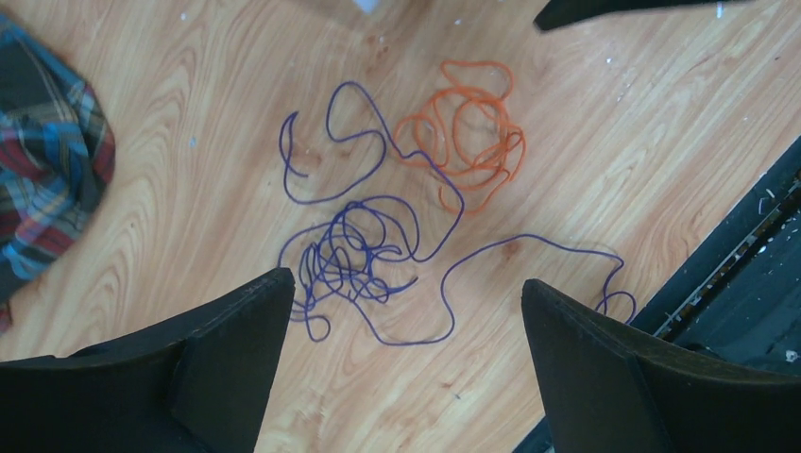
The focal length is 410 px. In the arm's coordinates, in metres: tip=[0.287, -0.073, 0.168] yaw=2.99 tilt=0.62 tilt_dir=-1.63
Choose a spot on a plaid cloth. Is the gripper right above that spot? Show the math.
Plaid cloth: at (57, 139)
Where the gripper would land: (423, 202)
Error right in the picture ≈ -0.251 m
Error up in the picture ≈ 0.043 m
Picture right, in the arm's axes = (cos(yaw), sin(yaw)) = (cos(2.99), sin(2.99)) = (-0.989, 0.151)
Picture up, in the arm's axes = (-sin(yaw), cos(yaw)) = (-0.151, -0.989)
Move = error right × picture right + error up × picture up = -0.251 × (-0.989, 0.151) + 0.043 × (-0.151, -0.989) = (0.242, -0.080) m
New position = tip + move = (0.287, -0.073) + (0.242, -0.080) = (0.529, -0.153) m
Length of the move = √(0.242² + (-0.080)²) = 0.255 m
Lined up (within 0.02 m)? 0.255 ≥ 0.02, so no
